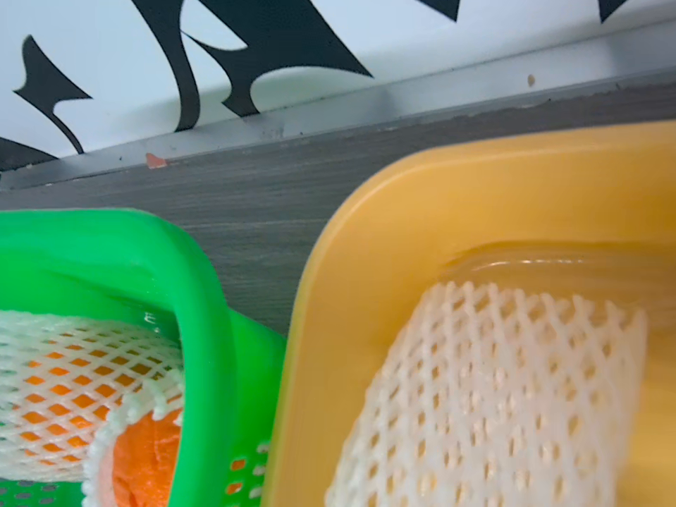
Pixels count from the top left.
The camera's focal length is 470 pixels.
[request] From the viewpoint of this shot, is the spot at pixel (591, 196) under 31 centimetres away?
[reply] yes
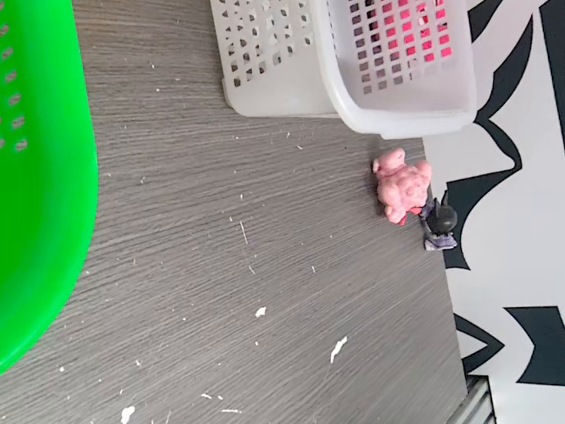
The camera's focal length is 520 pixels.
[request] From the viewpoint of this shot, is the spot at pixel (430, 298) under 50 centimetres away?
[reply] no
